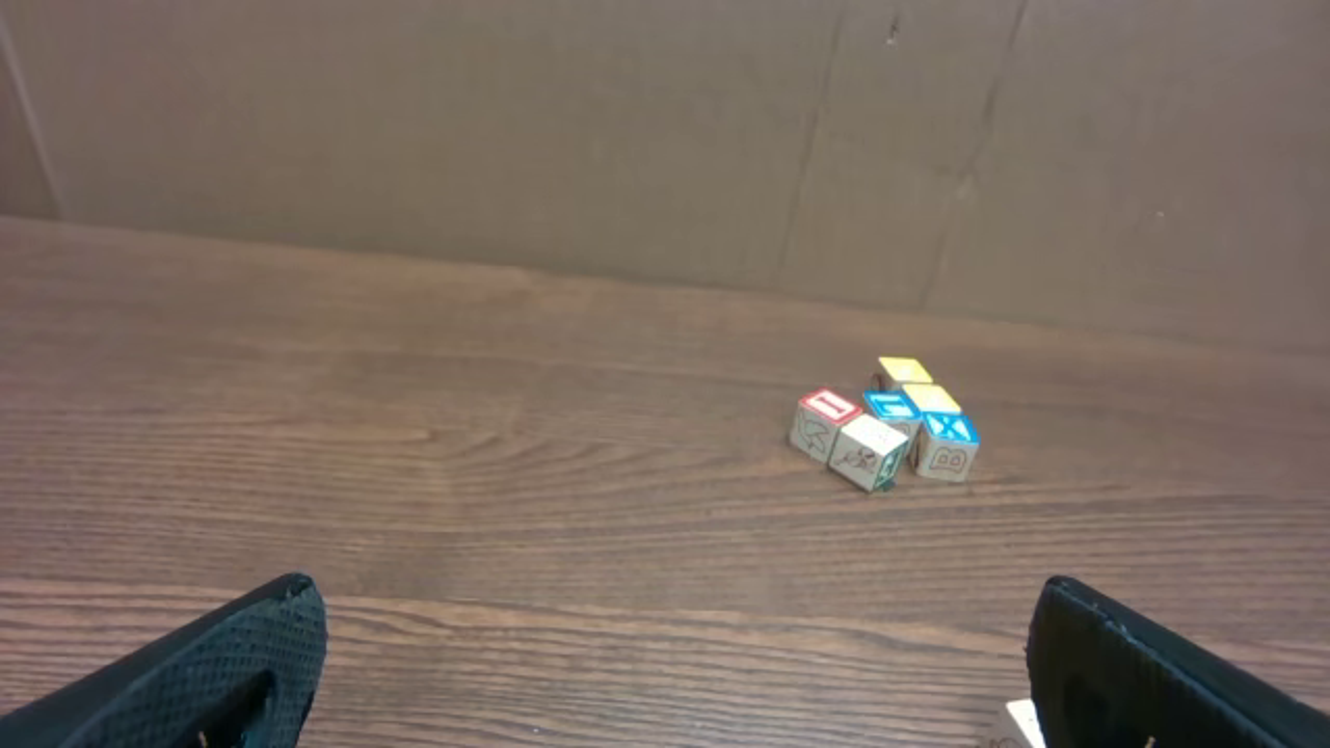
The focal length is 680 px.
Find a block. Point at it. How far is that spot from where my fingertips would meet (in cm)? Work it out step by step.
Where the fingertips would meet: at (660, 615), depth: about 9.5 cm
Block: at (823, 412), depth: about 40.5 cm
Ahead = object depth - fingertip depth = 40.5 - 9.5 = 31.0 cm
Right of the fingertips: about 9.5 cm
Down from the fingertips: about -1.2 cm
Total distance = sqrt(ahead^2 + right^2 + down^2) = sqrt(31.0^2 + 9.5^2 + (-1.2)^2) = 32.4 cm
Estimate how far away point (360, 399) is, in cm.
40.7
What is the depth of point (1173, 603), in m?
0.34
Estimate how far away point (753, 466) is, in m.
0.40
